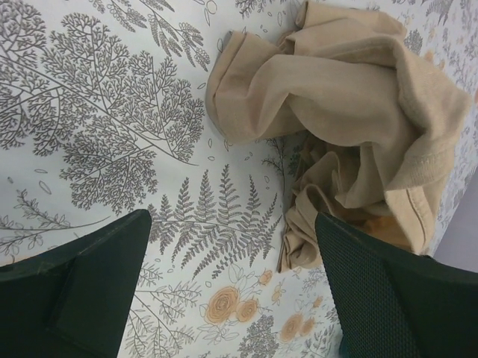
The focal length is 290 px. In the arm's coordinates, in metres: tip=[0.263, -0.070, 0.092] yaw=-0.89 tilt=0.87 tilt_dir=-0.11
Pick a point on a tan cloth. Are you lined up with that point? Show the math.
Tan cloth: pixel (382, 113)
Where the gripper would land if lowered straight down: (160, 181)
Error right in the picture ≈ 0.066 m
Error up in the picture ≈ 0.051 m
Picture right, in the arm's axes = (cos(yaw), sin(yaw)) = (cos(-0.89), sin(-0.89)) = (0.629, -0.777)
Picture up, in the arm's axes = (-sin(yaw), cos(yaw)) = (0.777, 0.629)
Move = error right × picture right + error up × picture up = 0.066 × (0.629, -0.777) + 0.051 × (0.777, 0.629) = (0.081, -0.019) m
Goal = tip + move = (0.263, -0.070) + (0.081, -0.019) = (0.344, -0.089) m
Length of the move = √(0.081² + (-0.019)²) = 0.083 m
Lined up (within 0.02 m)? 0.083 ≥ 0.02, so no
